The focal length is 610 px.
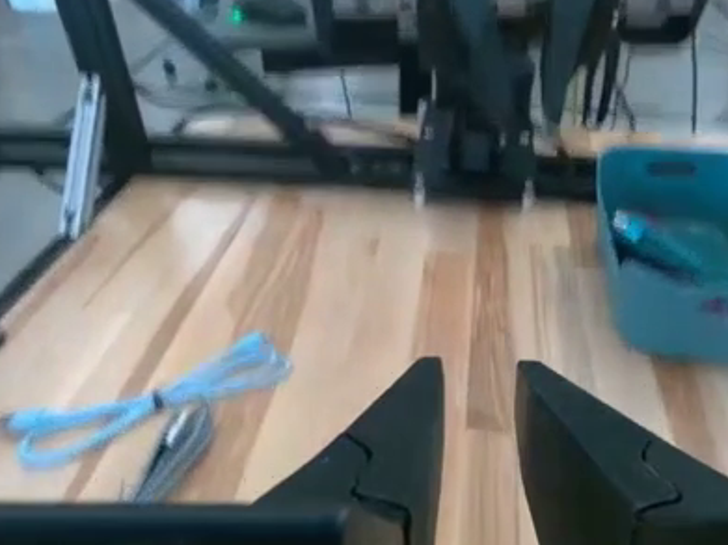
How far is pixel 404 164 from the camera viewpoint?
62.7 cm

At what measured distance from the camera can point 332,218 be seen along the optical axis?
1.937ft

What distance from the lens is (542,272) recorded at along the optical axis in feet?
1.67

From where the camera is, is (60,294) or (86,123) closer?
(60,294)

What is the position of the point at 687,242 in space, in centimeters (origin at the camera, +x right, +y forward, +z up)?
(29.4, 52.3, 2.7)

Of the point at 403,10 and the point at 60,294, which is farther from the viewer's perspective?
the point at 60,294

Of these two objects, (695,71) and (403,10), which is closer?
(403,10)

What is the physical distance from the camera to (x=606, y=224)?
468 millimetres

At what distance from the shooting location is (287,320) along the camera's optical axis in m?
0.48

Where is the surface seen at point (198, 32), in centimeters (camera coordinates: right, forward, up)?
(-14.7, 56.2, 21.5)

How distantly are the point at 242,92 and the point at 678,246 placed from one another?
426 millimetres

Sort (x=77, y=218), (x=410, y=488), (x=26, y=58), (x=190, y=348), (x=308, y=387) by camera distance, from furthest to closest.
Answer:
(x=26, y=58) → (x=77, y=218) → (x=190, y=348) → (x=308, y=387) → (x=410, y=488)

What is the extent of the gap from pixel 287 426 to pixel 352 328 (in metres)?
0.10

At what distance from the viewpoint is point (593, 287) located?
489 mm

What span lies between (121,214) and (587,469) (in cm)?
60.7

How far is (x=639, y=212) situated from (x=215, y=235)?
1.293ft

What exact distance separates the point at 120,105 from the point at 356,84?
366mm

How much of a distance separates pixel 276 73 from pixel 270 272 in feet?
1.41

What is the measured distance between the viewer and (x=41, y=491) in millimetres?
370

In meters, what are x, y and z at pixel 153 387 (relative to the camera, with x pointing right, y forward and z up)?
(-0.142, 0.429, -0.079)

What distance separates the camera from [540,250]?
0.53 meters

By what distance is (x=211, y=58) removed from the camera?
57.2 cm

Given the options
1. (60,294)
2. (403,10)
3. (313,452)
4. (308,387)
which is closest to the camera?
(403,10)
